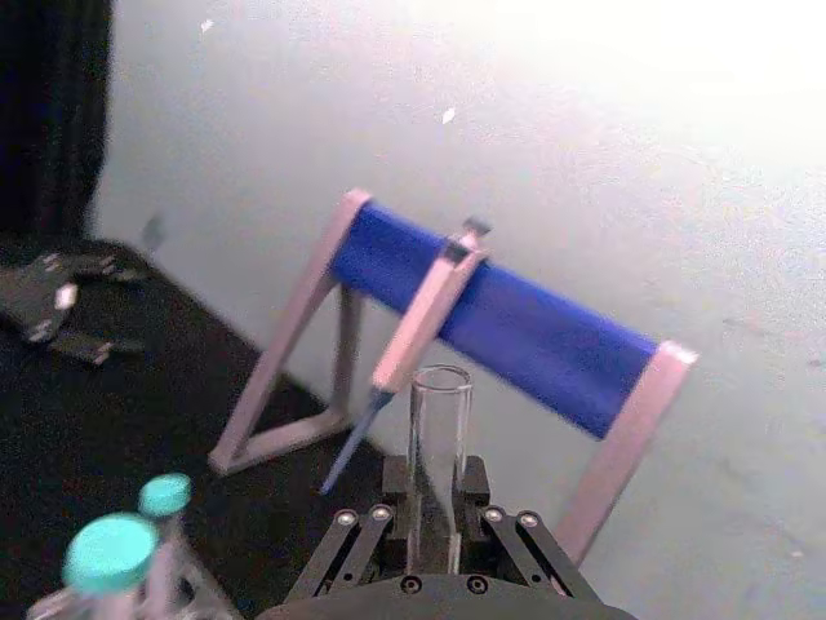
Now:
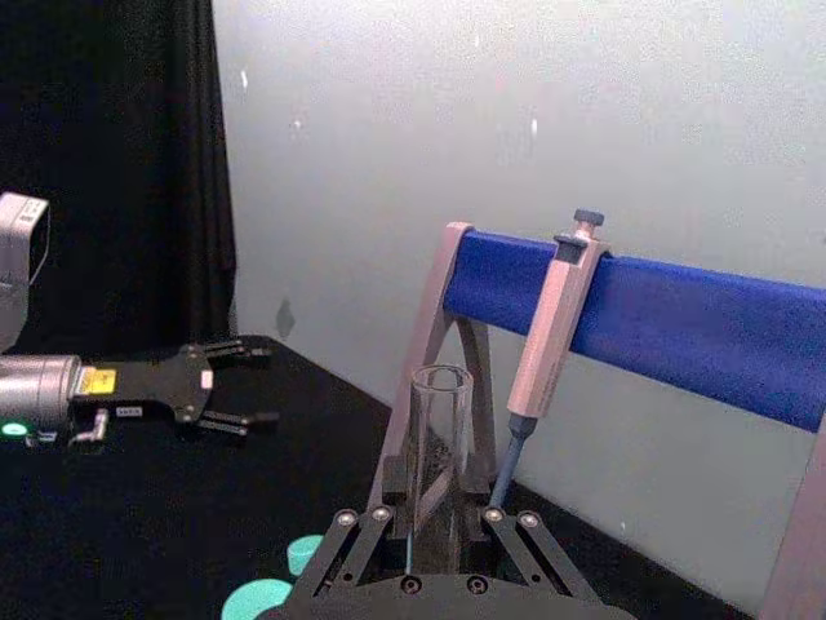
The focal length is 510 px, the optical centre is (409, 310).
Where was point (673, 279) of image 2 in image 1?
[532, 297]
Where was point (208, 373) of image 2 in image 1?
[67, 291]
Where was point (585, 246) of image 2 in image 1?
[468, 252]
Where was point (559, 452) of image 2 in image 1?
[408, 415]
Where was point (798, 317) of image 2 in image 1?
[614, 350]
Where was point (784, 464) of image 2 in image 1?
[579, 451]
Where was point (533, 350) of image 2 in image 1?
[407, 332]
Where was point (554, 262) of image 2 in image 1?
[439, 262]
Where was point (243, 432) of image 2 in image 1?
[99, 360]
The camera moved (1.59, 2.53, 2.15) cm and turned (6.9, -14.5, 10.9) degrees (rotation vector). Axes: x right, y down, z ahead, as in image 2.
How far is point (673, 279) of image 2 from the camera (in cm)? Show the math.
In image 1: (532, 297)
Lens distortion: small
Corrected for the turn = (532, 297) rotated by (-6.9, 14.5, -10.9) degrees = (681, 322)
Shift in y = 322 - 279 = 43 px
Pixels from centre = 322 - 310 = 12 px
Depth = (focal length · move down - pixels from centre · move ahead) / shift = (510 · 2.53 - 12 · 2.15) / 43 = (1290.3 - 25.8) / 43 = 1264.5 / 43 = 29.4 cm
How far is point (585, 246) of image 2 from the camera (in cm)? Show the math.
In image 1: (468, 252)
Lens distortion: small
Corrected for the turn = (468, 252) rotated by (-6.9, 14.5, -10.9) degrees = (597, 289)
Shift in y = 289 - 246 = 43 px
Pixels from centre = 289 - 310 = -21 px
Depth = (focal length · move down - pixels from centre · move ahead) / shift = (510 · 2.53 - (-21) · 2.15) / 43 = (1290.3 - (-45.15)) / 43 = 1335.45 / 43 = 31.1 cm
